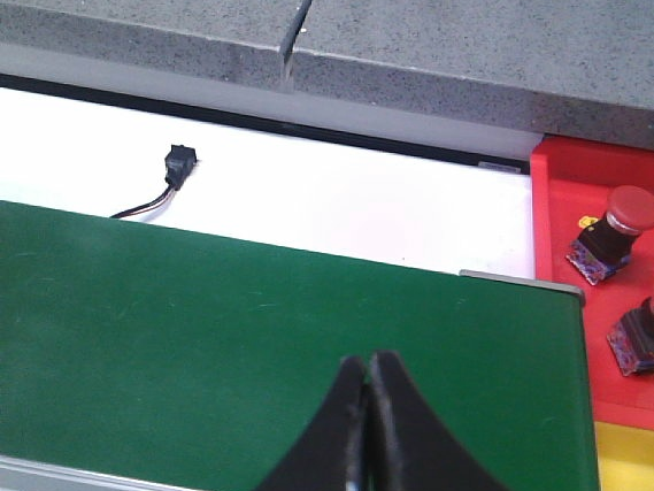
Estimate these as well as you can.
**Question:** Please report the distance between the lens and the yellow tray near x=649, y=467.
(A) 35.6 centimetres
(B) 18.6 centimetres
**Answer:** (A)

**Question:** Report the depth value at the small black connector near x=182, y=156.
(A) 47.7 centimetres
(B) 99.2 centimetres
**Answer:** (A)

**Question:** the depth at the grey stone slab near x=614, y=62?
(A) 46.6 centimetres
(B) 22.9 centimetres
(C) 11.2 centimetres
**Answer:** (A)

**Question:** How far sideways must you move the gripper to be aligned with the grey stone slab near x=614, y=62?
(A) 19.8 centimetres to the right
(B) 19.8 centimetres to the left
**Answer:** (A)

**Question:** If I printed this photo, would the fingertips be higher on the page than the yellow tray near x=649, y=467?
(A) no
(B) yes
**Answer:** (B)

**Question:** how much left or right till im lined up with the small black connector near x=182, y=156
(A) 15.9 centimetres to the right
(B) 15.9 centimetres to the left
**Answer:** (B)

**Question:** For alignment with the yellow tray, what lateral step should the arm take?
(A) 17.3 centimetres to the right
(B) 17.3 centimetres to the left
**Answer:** (A)

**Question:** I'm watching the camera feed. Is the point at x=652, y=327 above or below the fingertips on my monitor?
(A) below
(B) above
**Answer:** (B)

